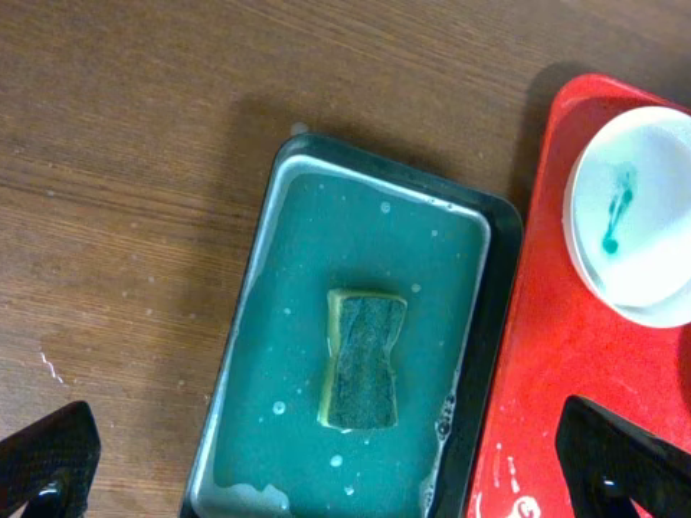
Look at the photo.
If you measured straight from the point at column 341, row 350 to the point at column 233, row 182 with a ruler, what would you get, in inches?
Answer:
5.5 inches
the depth at the point at column 449, row 110, in inches?
Answer:
14.9 inches
Locate any tray with one point. It may not be in the frame, in which case answer 'none'.
Answer:
column 531, row 402
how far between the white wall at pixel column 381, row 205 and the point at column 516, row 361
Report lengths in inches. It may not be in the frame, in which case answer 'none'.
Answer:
none
